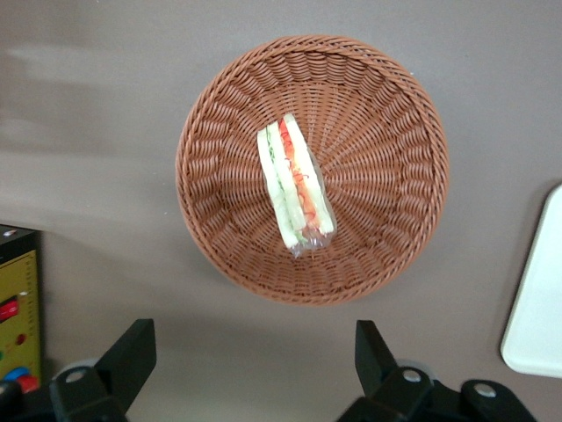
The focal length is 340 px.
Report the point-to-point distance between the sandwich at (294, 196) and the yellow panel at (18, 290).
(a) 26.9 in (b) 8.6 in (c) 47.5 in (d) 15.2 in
(d)

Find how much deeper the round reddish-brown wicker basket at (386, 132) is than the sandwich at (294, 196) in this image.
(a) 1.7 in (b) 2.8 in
(b)

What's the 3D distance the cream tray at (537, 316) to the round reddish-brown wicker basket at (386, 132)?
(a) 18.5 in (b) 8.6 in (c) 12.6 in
(c)

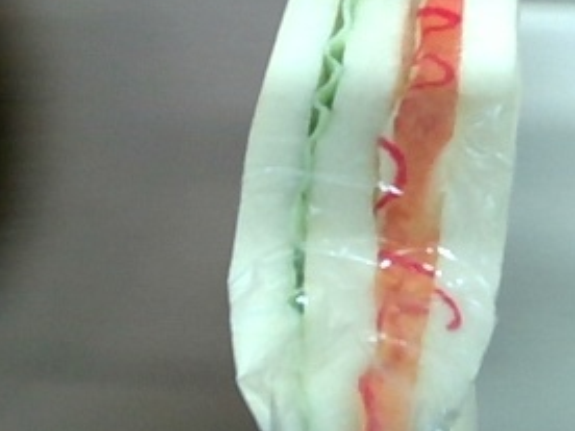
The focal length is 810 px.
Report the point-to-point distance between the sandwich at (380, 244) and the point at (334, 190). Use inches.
0.5 in.

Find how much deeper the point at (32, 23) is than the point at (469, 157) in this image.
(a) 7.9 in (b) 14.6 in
(a)

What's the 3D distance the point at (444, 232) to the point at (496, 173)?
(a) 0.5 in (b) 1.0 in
(a)

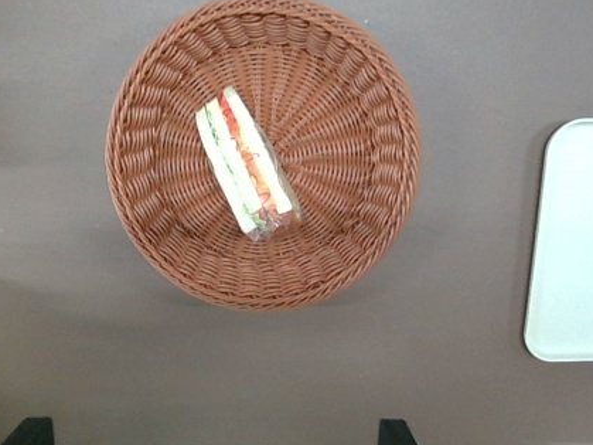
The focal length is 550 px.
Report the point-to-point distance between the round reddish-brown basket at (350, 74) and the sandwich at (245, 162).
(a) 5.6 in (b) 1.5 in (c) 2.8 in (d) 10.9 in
(a)

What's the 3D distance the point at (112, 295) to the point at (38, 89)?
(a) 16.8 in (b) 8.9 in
(b)

